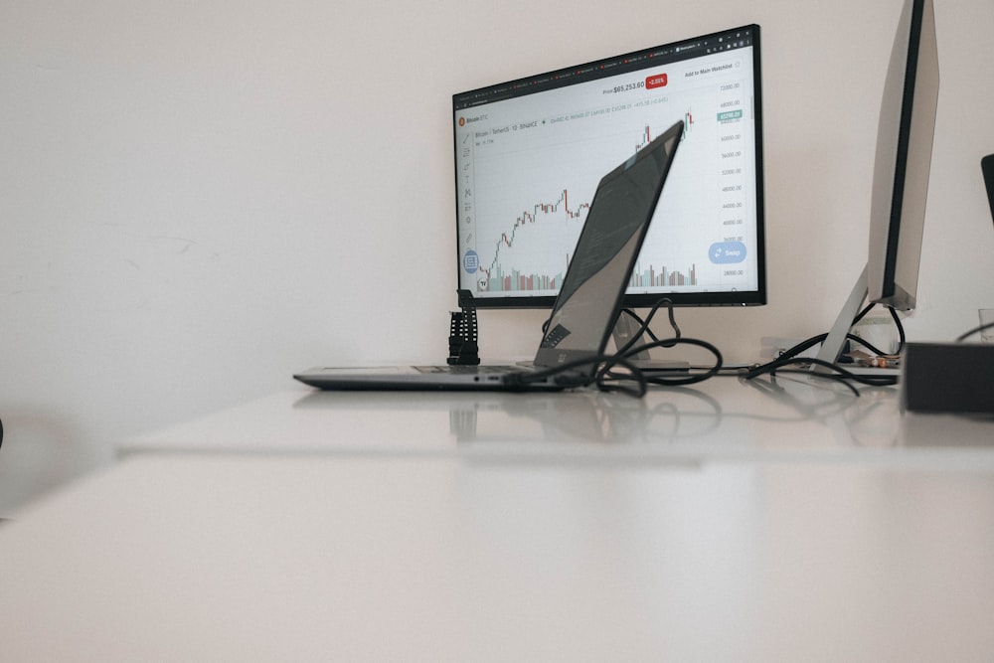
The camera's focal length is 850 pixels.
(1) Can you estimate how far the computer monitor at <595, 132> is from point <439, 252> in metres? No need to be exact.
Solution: 0.4 meters
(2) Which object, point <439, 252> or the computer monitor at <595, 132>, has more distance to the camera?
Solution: point <439, 252>
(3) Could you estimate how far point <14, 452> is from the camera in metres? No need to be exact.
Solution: 1.6 meters
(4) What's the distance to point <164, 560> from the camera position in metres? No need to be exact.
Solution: 0.5 meters
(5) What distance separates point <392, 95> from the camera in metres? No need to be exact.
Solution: 1.5 meters
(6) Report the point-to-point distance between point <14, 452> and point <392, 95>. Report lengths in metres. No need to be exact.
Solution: 1.0 meters
